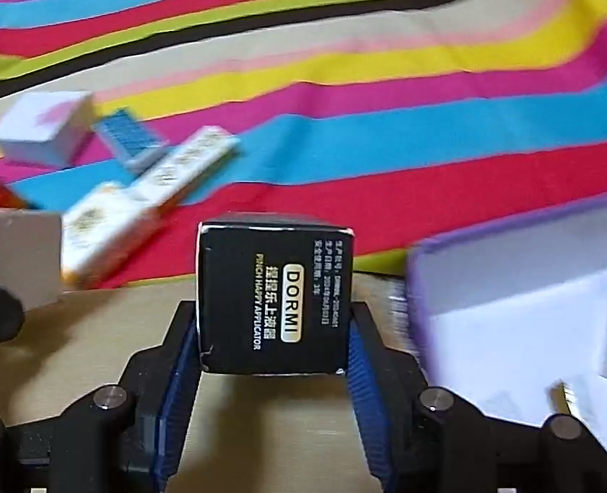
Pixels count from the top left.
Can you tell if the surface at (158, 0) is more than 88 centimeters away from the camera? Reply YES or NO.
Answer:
NO.
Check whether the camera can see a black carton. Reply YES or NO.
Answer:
YES.
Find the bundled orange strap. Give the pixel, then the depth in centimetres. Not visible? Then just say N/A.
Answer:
N/A
